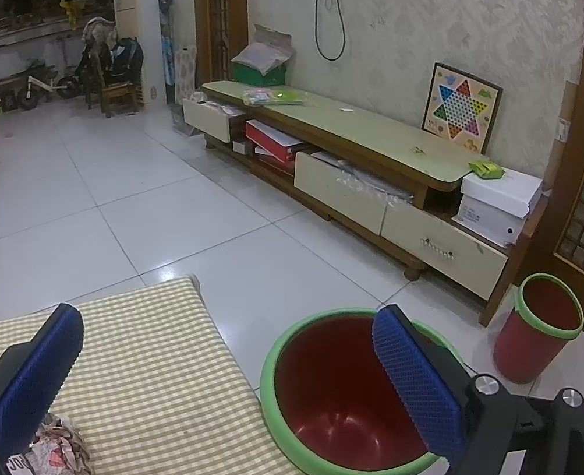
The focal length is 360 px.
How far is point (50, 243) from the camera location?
1.241 m

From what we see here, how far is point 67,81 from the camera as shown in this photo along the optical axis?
11.065 feet

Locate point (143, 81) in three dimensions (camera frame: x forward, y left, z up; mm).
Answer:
(2734, 1269, 1372)

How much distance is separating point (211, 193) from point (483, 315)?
1284 mm

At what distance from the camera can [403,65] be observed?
1368 mm

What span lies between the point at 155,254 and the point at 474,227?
112.8cm

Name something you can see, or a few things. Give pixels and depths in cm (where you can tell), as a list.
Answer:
- low TV cabinet (344,167): 136.0 cm
- smaller red bin (540,324)

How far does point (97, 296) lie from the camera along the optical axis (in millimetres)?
1056

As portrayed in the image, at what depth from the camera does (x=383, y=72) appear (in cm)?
145.7

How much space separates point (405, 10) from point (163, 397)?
1.555m

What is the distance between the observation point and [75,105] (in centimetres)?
308.6

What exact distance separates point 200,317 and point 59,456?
10.78 inches

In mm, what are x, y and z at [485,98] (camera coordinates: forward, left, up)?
(1139, -755, 493)

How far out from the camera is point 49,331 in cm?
8.0

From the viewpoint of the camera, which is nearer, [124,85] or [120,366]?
[120,366]

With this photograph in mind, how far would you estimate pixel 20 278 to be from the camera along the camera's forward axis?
1.052m

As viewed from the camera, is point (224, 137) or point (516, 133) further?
point (224, 137)

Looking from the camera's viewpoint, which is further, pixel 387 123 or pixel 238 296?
pixel 387 123
